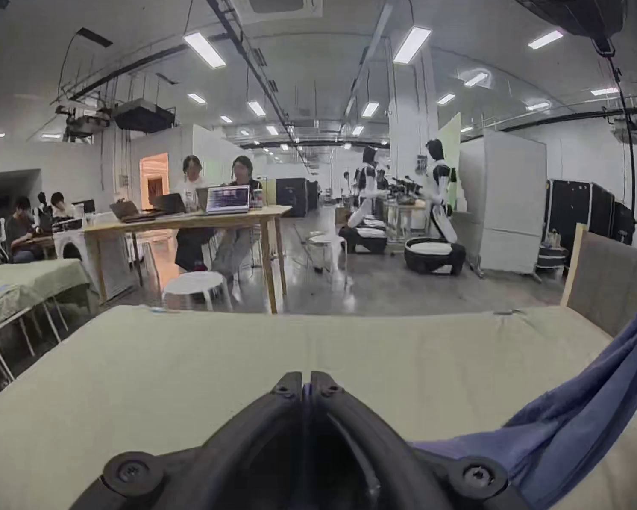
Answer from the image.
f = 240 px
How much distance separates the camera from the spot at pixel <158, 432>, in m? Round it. 0.3 metres
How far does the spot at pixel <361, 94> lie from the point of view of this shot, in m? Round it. 6.4 metres
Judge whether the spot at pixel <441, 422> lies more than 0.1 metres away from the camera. yes
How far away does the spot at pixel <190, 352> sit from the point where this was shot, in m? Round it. 0.5 metres
